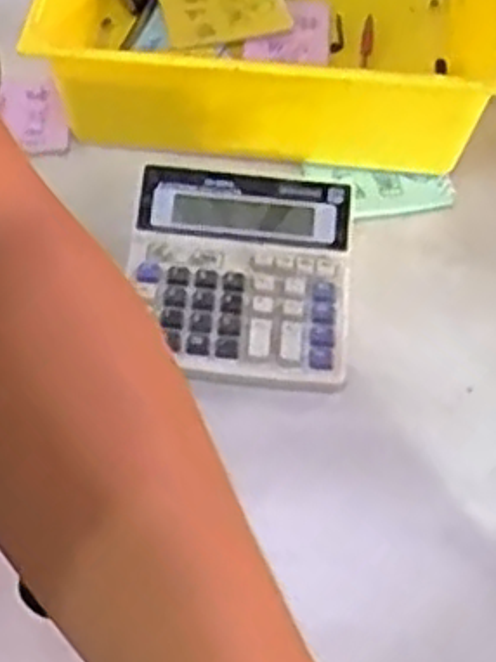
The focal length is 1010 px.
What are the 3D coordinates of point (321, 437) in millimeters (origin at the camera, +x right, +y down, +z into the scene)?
(49, 71, 696)

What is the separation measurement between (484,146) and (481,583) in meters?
0.37

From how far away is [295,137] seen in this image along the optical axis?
78.3 centimetres

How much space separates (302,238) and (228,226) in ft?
0.18

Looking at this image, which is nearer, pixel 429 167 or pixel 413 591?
pixel 413 591

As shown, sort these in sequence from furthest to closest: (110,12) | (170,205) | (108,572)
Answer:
(110,12)
(170,205)
(108,572)

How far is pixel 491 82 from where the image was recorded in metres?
0.70

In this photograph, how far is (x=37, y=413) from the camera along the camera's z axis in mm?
303

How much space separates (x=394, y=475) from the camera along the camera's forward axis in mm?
681

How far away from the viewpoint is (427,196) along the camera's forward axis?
2.594ft

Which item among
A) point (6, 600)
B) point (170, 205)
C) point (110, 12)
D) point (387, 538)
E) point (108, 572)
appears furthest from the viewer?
point (110, 12)

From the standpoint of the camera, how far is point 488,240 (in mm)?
794

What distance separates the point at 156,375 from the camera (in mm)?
323

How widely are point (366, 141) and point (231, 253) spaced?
0.14 m

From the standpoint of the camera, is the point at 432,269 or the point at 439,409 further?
the point at 432,269

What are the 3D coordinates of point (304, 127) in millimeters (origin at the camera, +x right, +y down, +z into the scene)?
(43, -156, 771)

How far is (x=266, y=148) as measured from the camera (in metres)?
0.80

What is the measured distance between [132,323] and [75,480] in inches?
2.62

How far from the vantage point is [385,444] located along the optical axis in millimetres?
688

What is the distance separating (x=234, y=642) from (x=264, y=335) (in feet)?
1.48

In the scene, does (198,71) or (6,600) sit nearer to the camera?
(6,600)

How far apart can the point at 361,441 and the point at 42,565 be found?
41.9 centimetres

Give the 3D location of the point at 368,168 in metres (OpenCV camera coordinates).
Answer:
(0.093, -0.126, 0.792)
